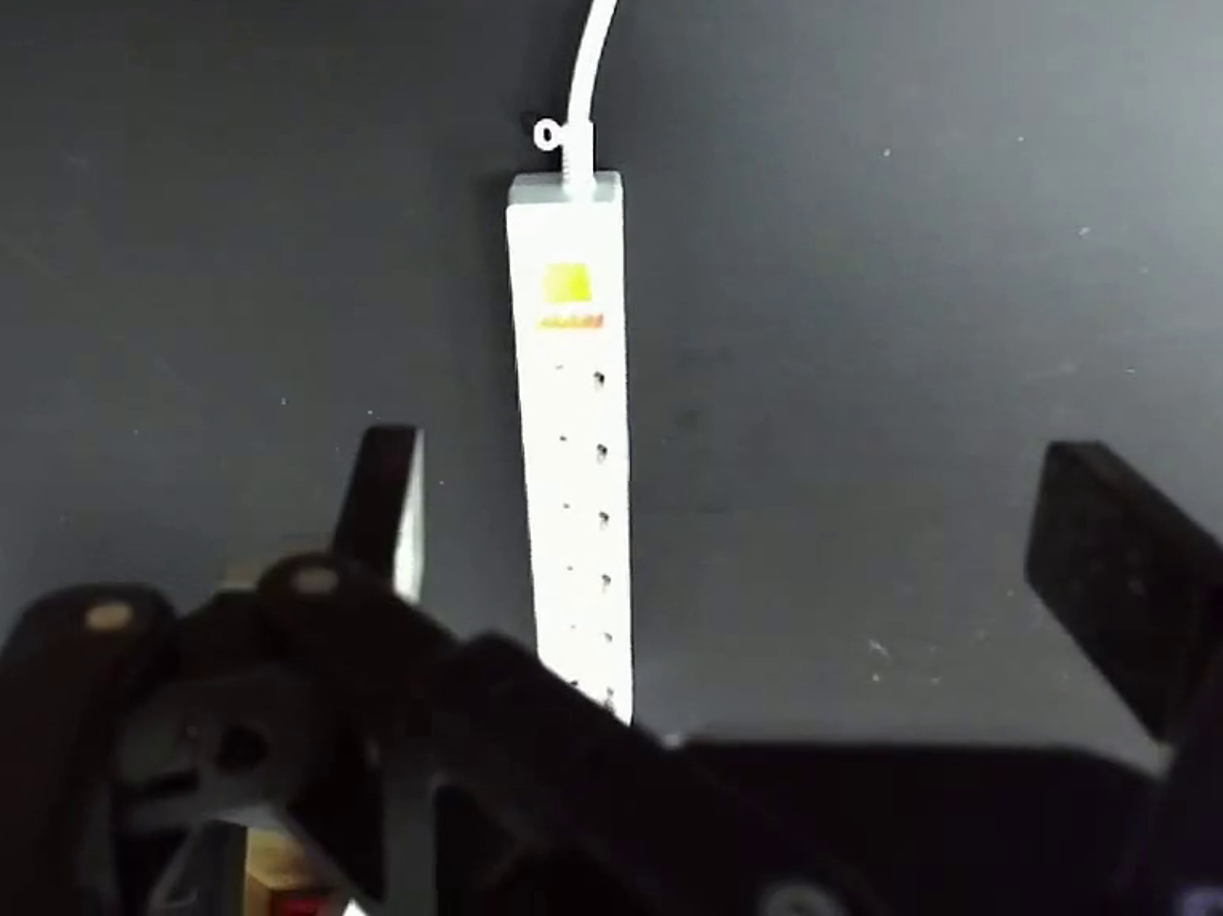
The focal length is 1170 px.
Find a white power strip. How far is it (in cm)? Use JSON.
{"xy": [561, 223], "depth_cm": 50.4}
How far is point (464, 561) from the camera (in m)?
0.66
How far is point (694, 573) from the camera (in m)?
0.65
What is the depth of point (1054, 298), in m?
0.55
